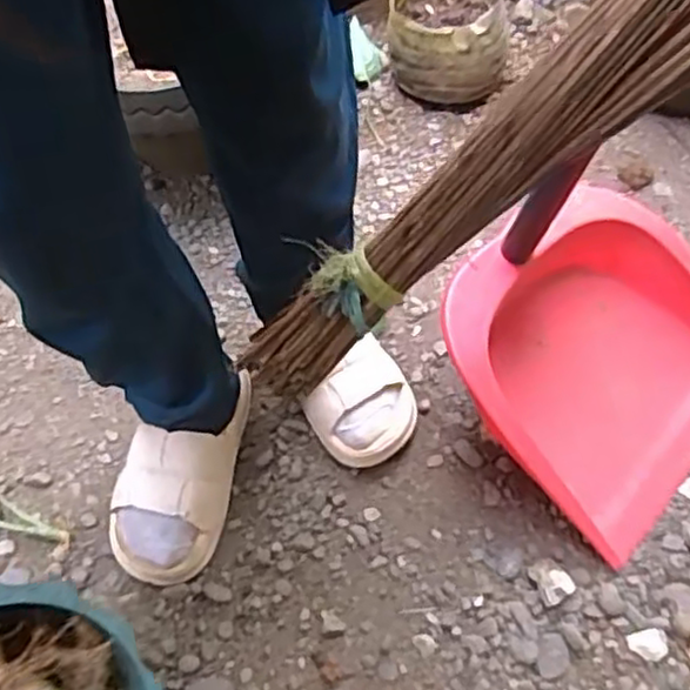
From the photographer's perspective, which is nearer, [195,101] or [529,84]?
[529,84]

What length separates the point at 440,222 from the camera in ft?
1.48

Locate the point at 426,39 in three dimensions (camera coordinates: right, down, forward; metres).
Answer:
(0.106, -0.401, 1.025)

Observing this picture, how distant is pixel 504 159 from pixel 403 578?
17.58 inches

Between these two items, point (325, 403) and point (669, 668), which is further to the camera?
point (325, 403)

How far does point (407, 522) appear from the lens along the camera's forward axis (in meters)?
0.78

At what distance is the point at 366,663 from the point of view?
710 millimetres

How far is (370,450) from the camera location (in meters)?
0.80

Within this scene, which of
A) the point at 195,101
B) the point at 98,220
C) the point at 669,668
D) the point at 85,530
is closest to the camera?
the point at 98,220

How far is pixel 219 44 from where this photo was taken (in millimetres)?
555

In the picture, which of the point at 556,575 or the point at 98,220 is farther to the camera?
the point at 556,575

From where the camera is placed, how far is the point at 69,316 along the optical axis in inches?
22.01

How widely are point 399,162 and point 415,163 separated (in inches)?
0.91

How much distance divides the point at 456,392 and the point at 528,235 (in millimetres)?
197

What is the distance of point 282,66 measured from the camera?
0.56 m

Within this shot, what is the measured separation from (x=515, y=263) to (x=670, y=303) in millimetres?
195

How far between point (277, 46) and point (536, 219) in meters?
0.30

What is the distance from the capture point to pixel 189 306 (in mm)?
639

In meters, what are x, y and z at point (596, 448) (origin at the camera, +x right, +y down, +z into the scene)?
(0.236, 0.094, 0.772)

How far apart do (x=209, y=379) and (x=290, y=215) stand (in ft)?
0.53

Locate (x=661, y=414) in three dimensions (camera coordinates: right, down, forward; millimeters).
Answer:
(310, 65, 805)

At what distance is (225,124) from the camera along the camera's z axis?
23.62 inches

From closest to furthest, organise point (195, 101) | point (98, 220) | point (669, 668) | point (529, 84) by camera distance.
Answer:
1. point (529, 84)
2. point (98, 220)
3. point (195, 101)
4. point (669, 668)
